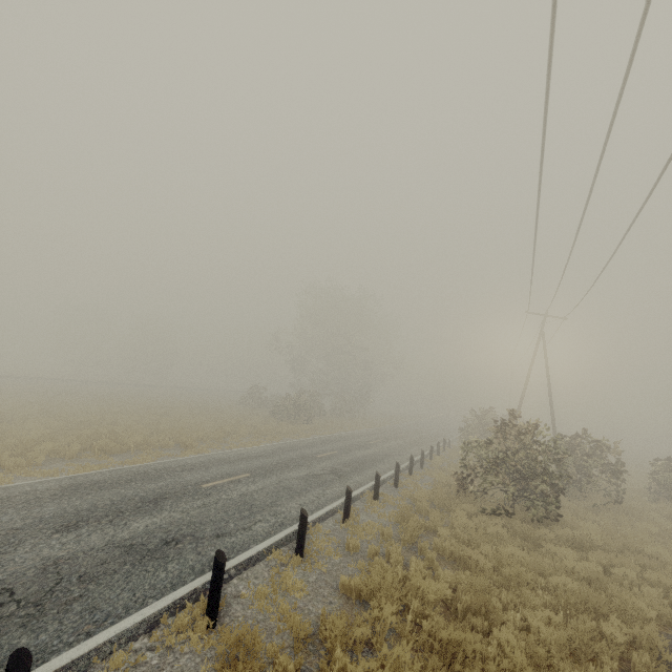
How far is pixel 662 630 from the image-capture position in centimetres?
693

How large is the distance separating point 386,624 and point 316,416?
32640 millimetres

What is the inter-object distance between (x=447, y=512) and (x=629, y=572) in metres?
4.94

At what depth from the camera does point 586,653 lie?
574cm

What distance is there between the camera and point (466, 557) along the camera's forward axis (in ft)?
27.7

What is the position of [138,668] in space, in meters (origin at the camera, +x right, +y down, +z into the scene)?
(-2.57, 4.32, 4.37)

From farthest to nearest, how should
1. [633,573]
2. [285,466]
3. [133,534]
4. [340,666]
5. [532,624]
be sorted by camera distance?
[285,466] → [633,573] → [133,534] → [532,624] → [340,666]

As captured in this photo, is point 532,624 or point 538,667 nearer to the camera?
point 538,667

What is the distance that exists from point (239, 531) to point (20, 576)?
392 centimetres

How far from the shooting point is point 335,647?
4.88 metres

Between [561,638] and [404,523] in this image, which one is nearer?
[561,638]

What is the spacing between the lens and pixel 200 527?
7.95 metres

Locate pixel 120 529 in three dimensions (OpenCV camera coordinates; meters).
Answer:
(-4.70, 4.22, 7.32)

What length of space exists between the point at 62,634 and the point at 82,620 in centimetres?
30

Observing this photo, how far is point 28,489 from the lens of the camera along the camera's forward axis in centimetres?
895

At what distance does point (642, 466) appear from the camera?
28219 mm

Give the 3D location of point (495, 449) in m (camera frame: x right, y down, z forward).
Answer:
(6.16, 4.41, 13.01)

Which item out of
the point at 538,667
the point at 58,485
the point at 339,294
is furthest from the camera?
the point at 339,294

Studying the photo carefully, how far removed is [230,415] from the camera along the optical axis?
28.5m

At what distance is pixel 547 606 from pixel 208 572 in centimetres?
688

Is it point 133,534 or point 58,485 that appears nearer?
point 133,534
